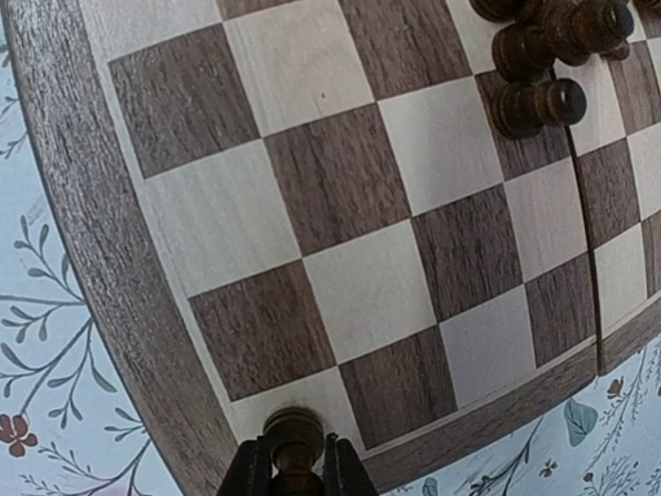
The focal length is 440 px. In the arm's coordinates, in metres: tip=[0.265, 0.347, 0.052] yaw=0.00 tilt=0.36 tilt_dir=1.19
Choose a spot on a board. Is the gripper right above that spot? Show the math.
Board: at (302, 170)
Where the gripper would land: (287, 424)
Error right in the image ≈ 0.005 m
Error up in the image ≈ 0.065 m
Image right, in the arm's axes = (cos(yaw), sin(yaw)) = (cos(0.00), sin(0.00)) = (1.000, 0.000)
Image up, in the arm's axes = (-sin(yaw), cos(yaw)) = (0.000, 1.000)
Move = error right * image right + error up * image up = 0.005 * (1.000, 0.000) + 0.065 * (0.000, 1.000) = (0.005, 0.065) m
Goal = tip + move = (0.265, 0.347) + (0.005, 0.065) = (0.270, 0.412) m
Length of the move = sqrt(0.005^2 + 0.065^2) = 0.065 m
Lined up (within 0.02 m)? 0.065 >= 0.02, so no
